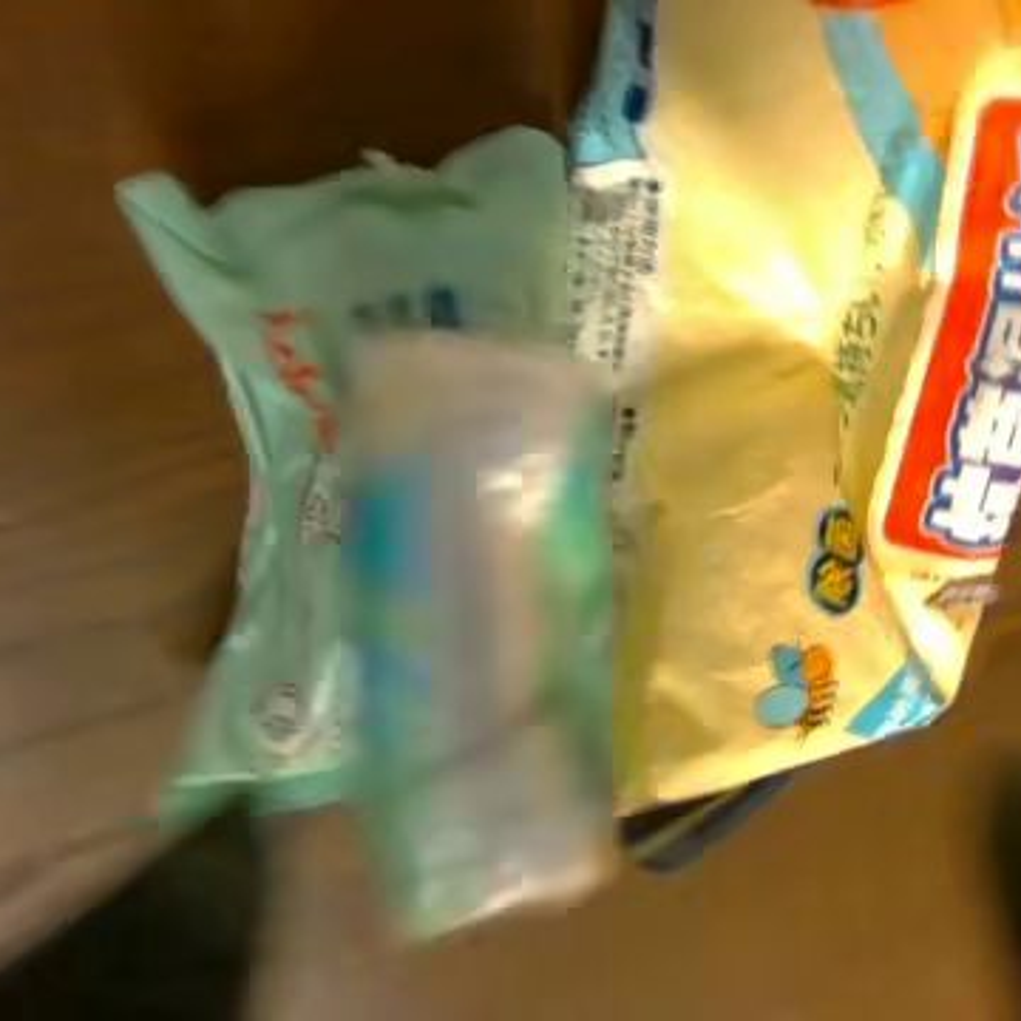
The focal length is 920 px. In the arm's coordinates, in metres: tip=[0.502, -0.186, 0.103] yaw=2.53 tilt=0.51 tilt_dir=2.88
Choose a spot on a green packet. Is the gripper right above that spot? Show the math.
Green packet: pixel (375, 250)
Where the gripper would land: (495, 717)
Offset right in the picture ≈ 0.005 m, after correcting for the viewing angle (in raw pixels, the point is left of the landing spot)
Offset up in the picture ≈ 0.059 m
Picture right, in the arm's axes = (cos(yaw), sin(yaw)) = (cos(2.53), sin(2.53)) = (-0.819, 0.574)
Picture up, in the arm's axes = (-sin(yaw), cos(yaw)) = (-0.574, -0.819)
Move = offset right × picture right + offset up × picture up = 0.005 × (-0.819, 0.574) + 0.059 × (-0.574, -0.819) = (-0.038, -0.045) m
Goal = tip + move = (0.502, -0.186) + (-0.038, -0.045) = (0.464, -0.231) m
Distance to move = √((-0.038)² + (-0.045)²) = 0.059 m
Lined up (within 0.02 m)? 0.059 ≥ 0.02, so no
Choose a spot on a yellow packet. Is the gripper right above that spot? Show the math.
Yellow packet: pixel (849, 157)
Where the gripper would land: (495, 717)
Offset right in the picture ≈ 0.071 m
Offset up in the picture ≈ 0.075 m
Picture right, in the arm's axes = (cos(yaw), sin(yaw)) = (cos(2.53), sin(2.53)) = (-0.819, 0.574)
Picture up, in the arm's axes = (-sin(yaw), cos(yaw)) = (-0.574, -0.819)
Move = offset right × picture right + offset up × picture up = 0.071 × (-0.819, 0.574) + 0.075 × (-0.574, -0.819) = (-0.101, -0.021) m
Goal = tip + move = (0.502, -0.186) + (-0.101, -0.021) = (0.401, -0.207) m
Distance to move = √((-0.101)² + (-0.021)²) = 0.103 m
Lined up (within 0.02 m)? 0.103 ≥ 0.02, so no
